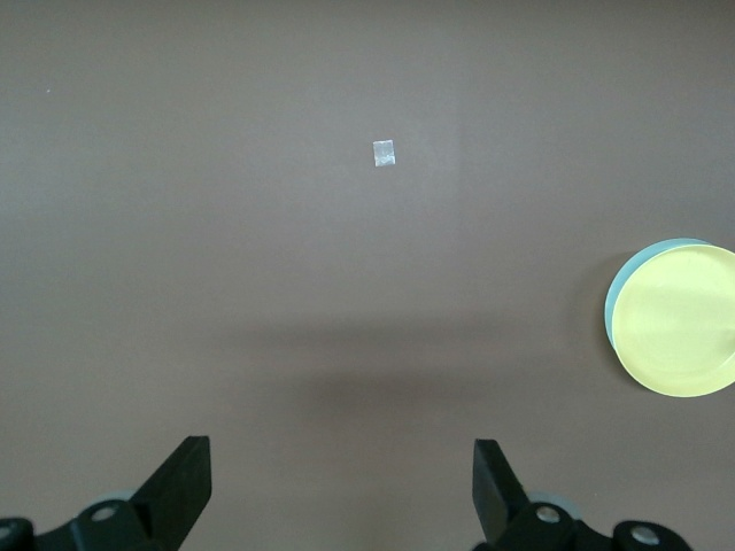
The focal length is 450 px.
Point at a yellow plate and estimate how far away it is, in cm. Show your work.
Location: (674, 307)
Edge pixels: (673, 249), (673, 395)
Size in the image = 395 − 249 = 146 px
Actual size ≈ 18.3 cm
Distance from the camera = focal length × actual size / size in the image = 450 × 18.3 / 146 = 56.4 cm
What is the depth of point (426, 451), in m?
0.586
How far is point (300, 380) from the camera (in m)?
0.578
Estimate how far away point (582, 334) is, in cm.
56.3
